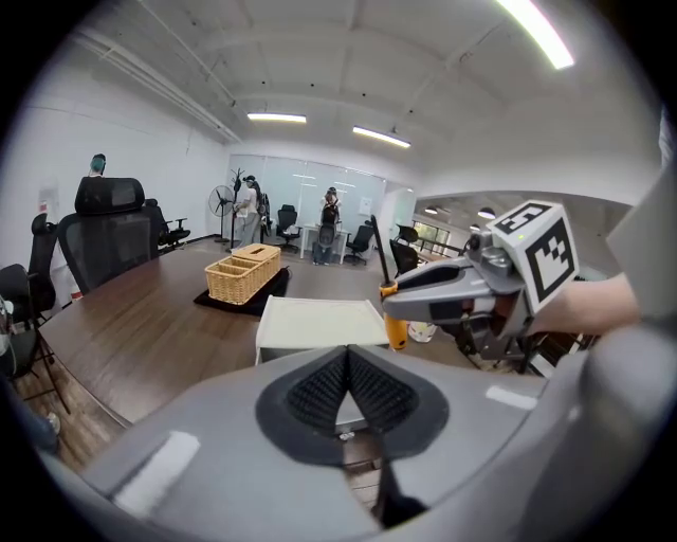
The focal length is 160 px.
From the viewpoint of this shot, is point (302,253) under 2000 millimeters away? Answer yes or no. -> no
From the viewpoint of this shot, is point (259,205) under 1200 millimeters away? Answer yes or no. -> no
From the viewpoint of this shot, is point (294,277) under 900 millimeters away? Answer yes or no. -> yes
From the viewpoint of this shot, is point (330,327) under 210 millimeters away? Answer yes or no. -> no
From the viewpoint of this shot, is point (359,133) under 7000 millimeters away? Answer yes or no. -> yes
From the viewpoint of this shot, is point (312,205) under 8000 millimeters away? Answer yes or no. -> yes
